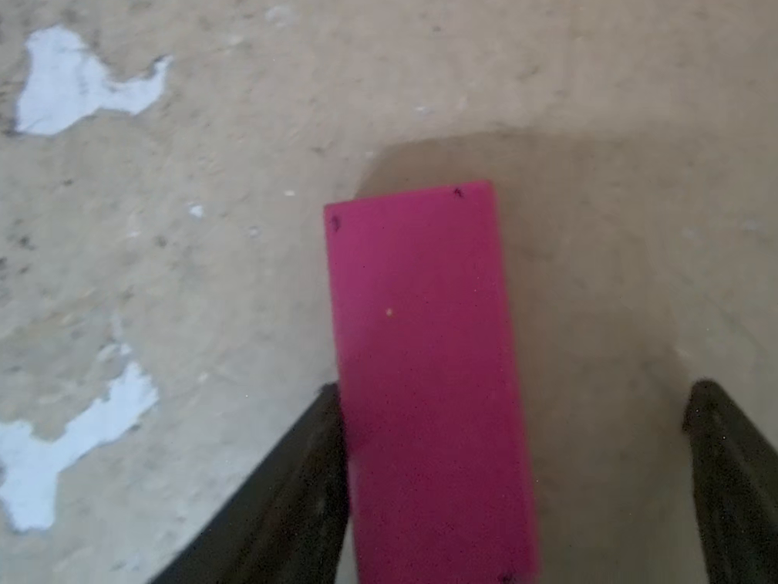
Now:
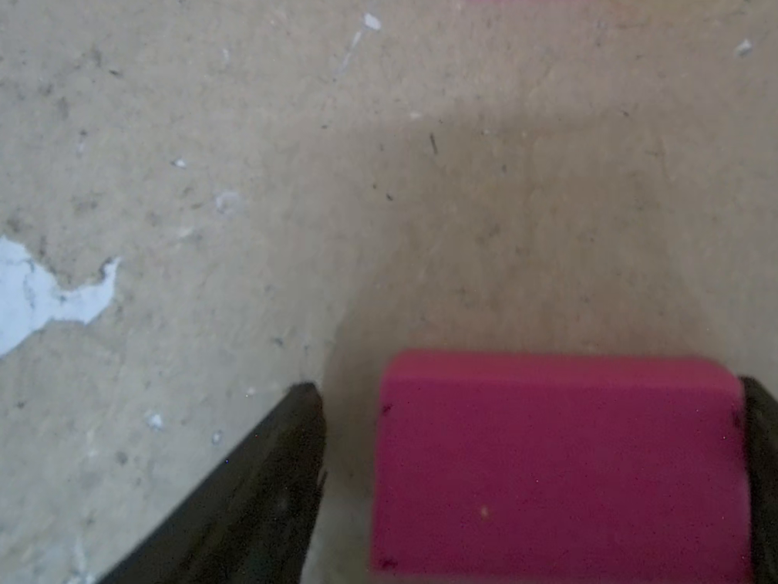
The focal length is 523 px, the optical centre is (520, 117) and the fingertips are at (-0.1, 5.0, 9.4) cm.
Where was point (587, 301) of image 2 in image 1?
[619, 146]
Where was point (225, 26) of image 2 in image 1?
out of view
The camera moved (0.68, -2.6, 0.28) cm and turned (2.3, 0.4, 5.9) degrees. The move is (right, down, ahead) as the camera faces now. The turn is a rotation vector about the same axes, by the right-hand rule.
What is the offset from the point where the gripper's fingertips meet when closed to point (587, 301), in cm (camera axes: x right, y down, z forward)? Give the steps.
Match in image 1: (619, 146)
Lens distortion: small
Without the rotation = (619, 146) rotated by (-2.3, -0.4, -5.9) degrees = (619, 157)
Shift in y = 157 - 301 = -144 px
Pixels from centre = 157 - 117 = 40 px
Depth = (focal length · move down - pixels from centre · move ahead) / shift = (523 · (-2.6) - 40 · 0.28) / (-144) = (-1359.8 - 11.2) / (-144) = -1371 / (-144) = 9.5 cm
Right of the camera ≈ 1.2 cm
Down from the camera ≈ 3.1 cm
Offset = (right, down, depth) - fingertips = (1.2, 3.1, 9.5) - (-0.1, 5.0, 9.4) = (1.3, -1.9, 0.1) cm
Would closing now pinch that exact spot? maybe
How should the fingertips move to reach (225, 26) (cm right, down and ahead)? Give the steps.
Match in image 1: out of view, so can't triangulate
Depth by eye ≈ 11.1 cm
Right of the camera = (x - centre x) · depth / focal length = (225 - 520) · 11.1 / 523 = -6.3 cm
Down from the camera = (y - centre y) · depth / focal length = (26 - 117) · 11.1 / 523 = -1.9 cm
Offset = (right, down, depth) - fingertips = (-6.3, -1.9, 11.1) - (-0.1, 5.0, 9.4) = (-6.2, -6.9, 1.7) cm
Would closing now pinch that exact spot? no
